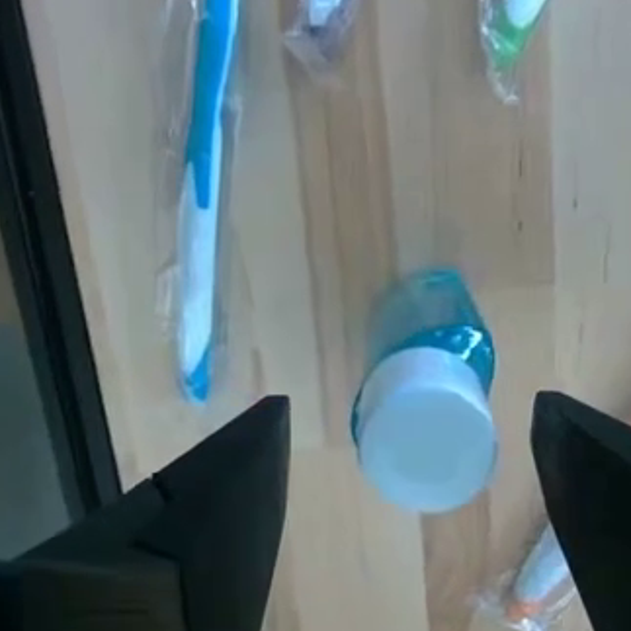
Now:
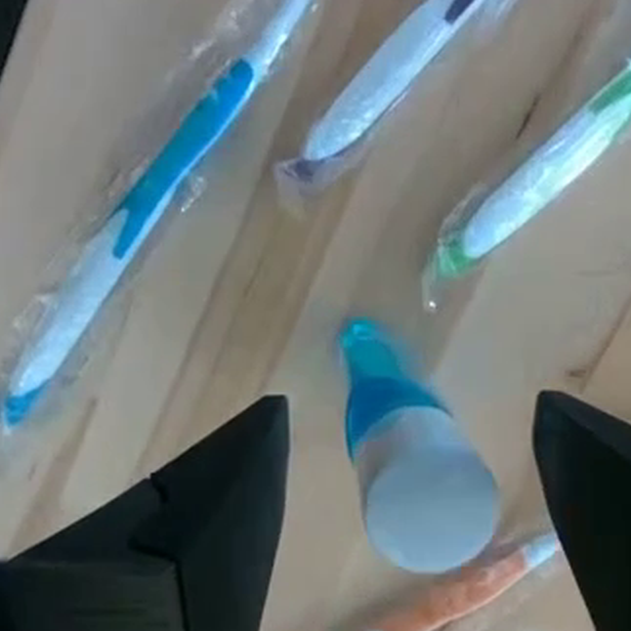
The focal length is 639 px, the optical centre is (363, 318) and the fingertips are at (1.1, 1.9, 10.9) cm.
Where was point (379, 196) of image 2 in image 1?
[406, 16]
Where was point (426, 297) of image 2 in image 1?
[503, 93]
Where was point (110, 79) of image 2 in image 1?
[118, 52]
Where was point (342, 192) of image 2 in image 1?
[368, 32]
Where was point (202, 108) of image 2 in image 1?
[204, 30]
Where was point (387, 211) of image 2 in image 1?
[418, 26]
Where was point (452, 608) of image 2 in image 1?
out of view
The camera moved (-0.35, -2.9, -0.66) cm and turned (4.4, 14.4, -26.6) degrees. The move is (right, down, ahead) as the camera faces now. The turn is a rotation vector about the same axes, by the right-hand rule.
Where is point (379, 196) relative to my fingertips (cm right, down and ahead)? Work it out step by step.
In image 1: (406, 16)
Lens distortion: small
Corrected for the turn = (406, 16) rotated by (-4.4, -14.4, 26.6) degrees = (367, 88)
Parallax in y = 88 - 196 = -108 px
Pixels from centre = 88 - 318 = -230 px
Depth = (focal length * move down - pixels from centre * move ahead) / parallax = (639 * (-2.9) - (-230) * (-0.66)) / (-108) = (-1853.1 - 151.8) / (-108) = -2004.9 / (-108) = 18.6 cm
Right of the camera = (x - centre x) * depth / focal length = (379 - 363) * 18.6 / 639 = 0.5 cm
Down from the camera = (y - centre y) * depth / focal length = (196 - 318) * 18.6 / 639 = -3.6 cm
From the fingertips = (right, down, depth) - fingertips = (0.5, -3.6, 18.6) - (1.1, 1.9, 10.9) = (-0.6, -5.5, 7.7) cm
Between the fingers? no
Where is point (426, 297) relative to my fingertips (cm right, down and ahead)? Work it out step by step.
In image 1: (503, 93)
Lens distortion: small
Corrected for the turn = (503, 93) rotated by (-4.4, -14.4, 26.6) degrees = (414, 198)
Parallax in y = 198 - 297 = -99 px
Pixels from centre = 198 - 318 = -120 px
Depth = (focal length * move down - pixels from centre * move ahead) / parallax = (639 * (-2.9) - (-120) * (-0.66)) / (-99) = (-1853.1 - 79.2) / (-99) = -1932.3 / (-99) = 19.5 cm
Right of the camera = (x - centre x) * depth / focal length = (426 - 363) * 19.5 / 639 = 1.9 cm
Down from the camera = (y - centre y) * depth / focal length = (297 - 318) * 19.5 / 639 = -0.6 cm
From the fingertips = (right, down, depth) - fingertips = (1.9, -0.6, 19.5) - (1.1, 1.9, 10.9) = (0.8, -2.5, 8.6) cm
Between the fingers? no
